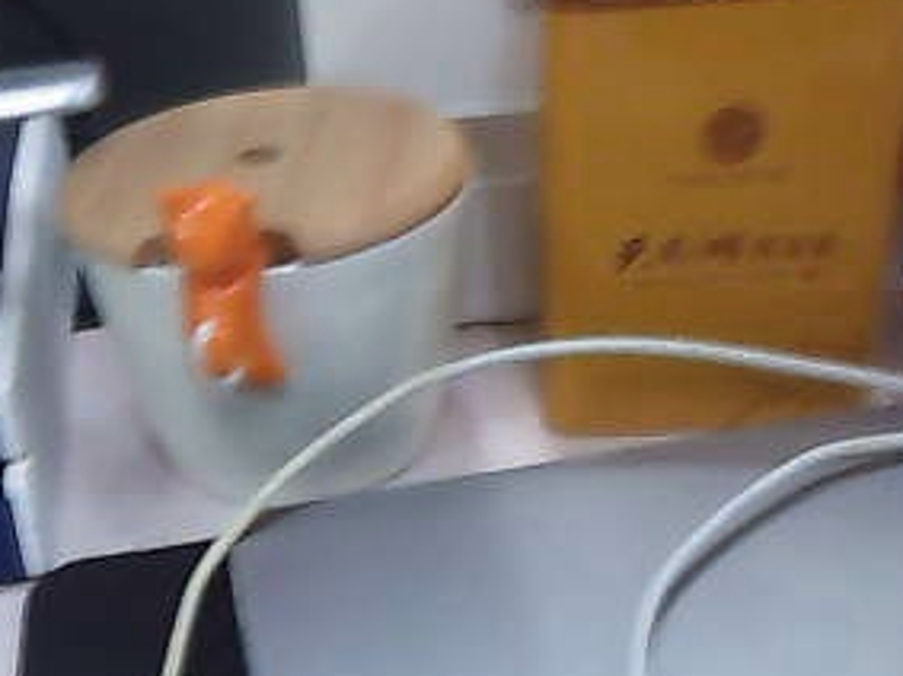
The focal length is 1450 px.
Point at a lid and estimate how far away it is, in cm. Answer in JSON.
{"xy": [343, 167], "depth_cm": 36.6}
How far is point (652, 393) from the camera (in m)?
0.382
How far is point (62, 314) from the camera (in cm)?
44.6
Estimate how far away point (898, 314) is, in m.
0.395
